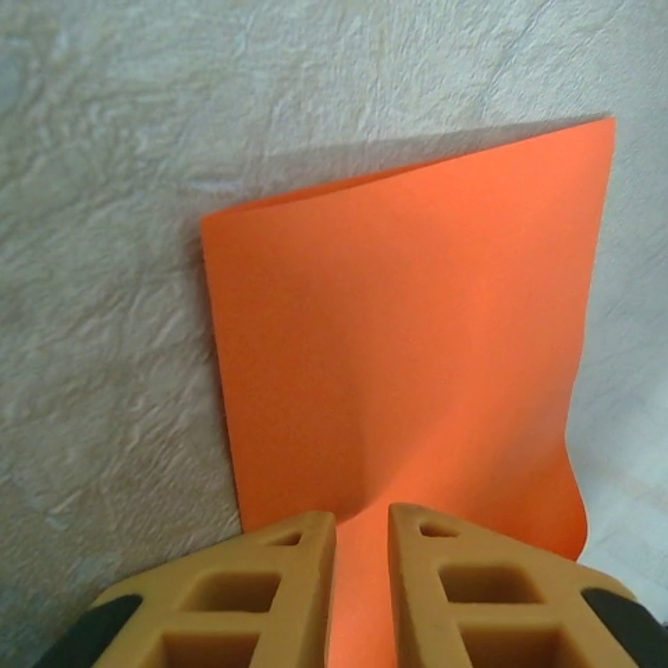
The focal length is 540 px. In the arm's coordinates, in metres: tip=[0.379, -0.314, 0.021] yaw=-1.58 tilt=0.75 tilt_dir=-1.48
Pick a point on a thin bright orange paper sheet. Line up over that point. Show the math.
Thin bright orange paper sheet: at (398, 309)
Where the gripper would land: (346, 522)
Gap right in the picture ≈ 0.010 m
Gap up in the picture ≈ 0.038 m
Picture right, in the arm's axes = (cos(yaw), sin(yaw)) = (cos(-1.58), sin(-1.58)) = (-0.009, -1.000)
Picture up, in the arm's axes = (-sin(yaw), cos(yaw)) = (1.000, -0.009)
Move = gap right × picture right + gap up × picture up = 0.010 × (-0.009, -1.000) + 0.038 × (1.000, -0.009) = (0.038, -0.010) m
Goal = tip + move = (0.379, -0.314) + (0.038, -0.010) = (0.417, -0.324) m
Length of the move = √(0.038² + (-0.010)²) = 0.039 m
Lined up already (within 0.02 m)? 0.039 ≥ 0.02, so no
